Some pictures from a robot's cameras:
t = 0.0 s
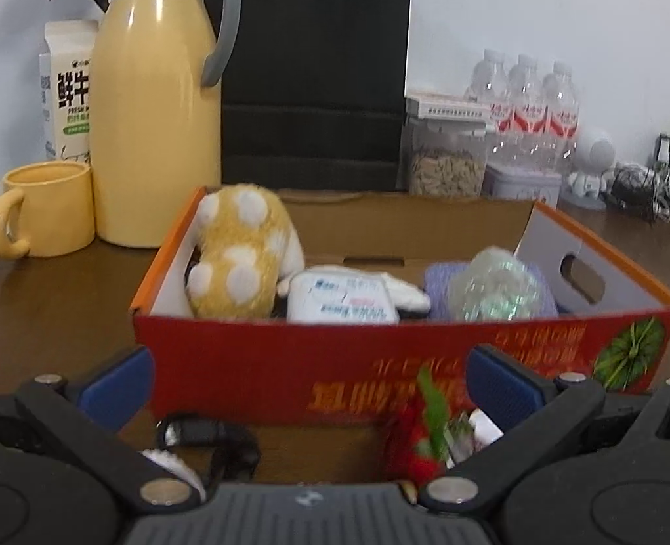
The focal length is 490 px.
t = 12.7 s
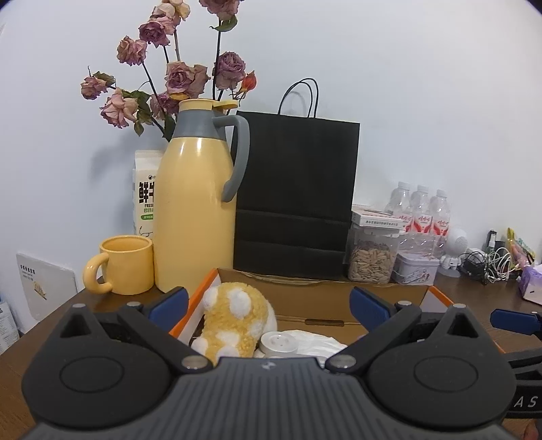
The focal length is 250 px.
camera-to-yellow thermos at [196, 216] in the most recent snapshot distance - 356 millimeters
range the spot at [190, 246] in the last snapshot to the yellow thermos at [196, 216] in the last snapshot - 46 millimeters
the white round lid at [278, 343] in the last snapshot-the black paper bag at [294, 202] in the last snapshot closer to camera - the white round lid
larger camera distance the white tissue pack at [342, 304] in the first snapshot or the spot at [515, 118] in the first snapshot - the spot at [515, 118] in the first snapshot
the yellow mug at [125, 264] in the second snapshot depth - 345 millimeters
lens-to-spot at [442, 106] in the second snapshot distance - 536 millimeters
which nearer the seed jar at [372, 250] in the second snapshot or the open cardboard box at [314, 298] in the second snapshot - the open cardboard box
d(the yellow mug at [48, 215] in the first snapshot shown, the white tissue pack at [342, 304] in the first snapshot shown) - 315 millimeters
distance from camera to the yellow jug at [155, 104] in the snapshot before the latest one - 409 millimeters
